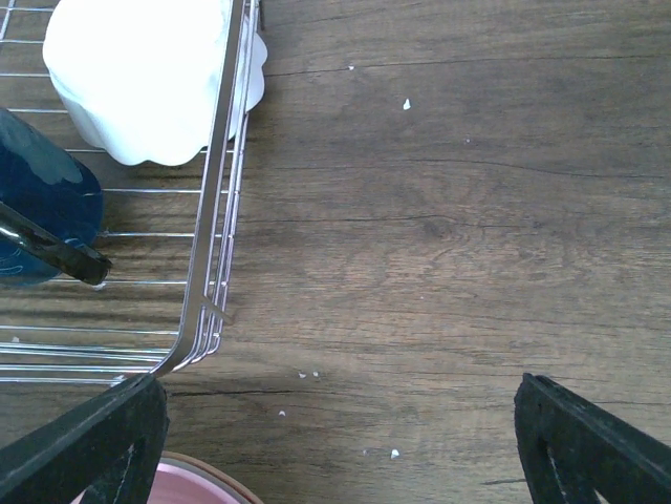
[request] wrist cam: the dark blue ceramic mug above or below the jaws' center line, how far
Answer in a sentence.
[reply] Shift 0.008 m up to line up.
[request] How far must I translate sideways so my jaws align with the dish rack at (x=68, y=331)? Tell me briefly.
[reply] Looks like 0.179 m to the left.
[request] Please estimate how far the dark blue ceramic mug lies ahead of the gripper tips along its pointing axis. Answer in a sentence.
[reply] That'd be 0.136 m.
[request] The dark blue ceramic mug, left or right of the fingertips, and how much? Reply in plain English.
[reply] Roughly 0.155 m to the left for the dark blue ceramic mug.
[request] how far do the fingers have to go forward to get to the dish rack
Tell me briefly.
[reply] Around 0.147 m forward.
